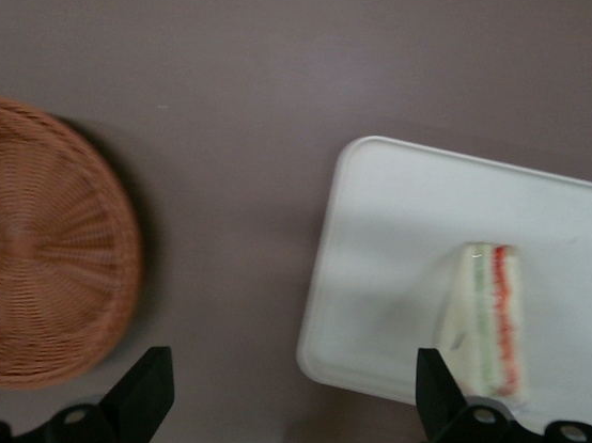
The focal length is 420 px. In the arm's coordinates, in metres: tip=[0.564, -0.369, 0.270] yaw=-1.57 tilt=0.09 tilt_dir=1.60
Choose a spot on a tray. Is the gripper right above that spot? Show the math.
Tray: at (390, 236)
Going straight down, the gripper lands at: (339, 228)
Gap right in the image ≈ 0.052 m
Gap up in the image ≈ -0.008 m
Image right, in the arm's axes = (cos(yaw), sin(yaw)) = (cos(-1.57), sin(-1.57)) = (0.001, -1.000)
Image up, in the arm's axes = (-sin(yaw), cos(yaw)) = (1.000, 0.001)
Move = gap right × image right + gap up × image up = 0.052 × (0.001, -1.000) + (-0.008) × (1.000, 0.001) = (-0.008, -0.052) m
Goal = tip + move = (0.564, -0.369) + (-0.008, -0.052) = (0.556, -0.421) m
Distance to move = √((-0.008)² + (-0.052)²) = 0.053 m
Lined up (within 0.02 m)? 0.053 ≥ 0.02, so no
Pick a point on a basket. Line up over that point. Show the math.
Basket: at (42, 247)
Going straight down, the gripper lands at: (339, 228)
Gap right in the image ≈ -0.314 m
Gap up in the image ≈ -0.019 m
Image right, in the arm's axes = (cos(yaw), sin(yaw)) = (cos(-1.57), sin(-1.57)) = (0.001, -1.000)
Image up, in the arm's axes = (-sin(yaw), cos(yaw)) = (1.000, 0.001)
Move = gap right × image right + gap up × image up = -0.314 × (0.001, -1.000) + (-0.019) × (1.000, 0.001) = (-0.019, 0.314) m
Goal = tip + move = (0.564, -0.369) + (-0.019, 0.314) = (0.545, -0.055) m
Distance to move = √((-0.019)² + 0.314²) = 0.315 m
Already lined up (within 0.02 m)? 0.315 ≥ 0.02, so no
